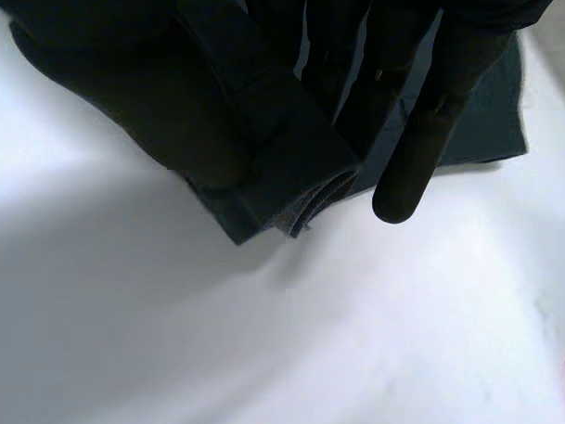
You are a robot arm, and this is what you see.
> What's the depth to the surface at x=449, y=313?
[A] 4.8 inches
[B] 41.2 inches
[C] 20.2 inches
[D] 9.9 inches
D
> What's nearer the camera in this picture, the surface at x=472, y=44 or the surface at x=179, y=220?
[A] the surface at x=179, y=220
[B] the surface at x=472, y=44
B
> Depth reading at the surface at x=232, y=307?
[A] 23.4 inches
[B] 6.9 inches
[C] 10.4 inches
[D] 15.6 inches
B
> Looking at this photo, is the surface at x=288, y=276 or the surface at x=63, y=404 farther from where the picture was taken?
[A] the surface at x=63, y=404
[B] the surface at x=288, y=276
B
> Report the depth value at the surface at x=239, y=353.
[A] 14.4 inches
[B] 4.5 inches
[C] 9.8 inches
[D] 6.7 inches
D
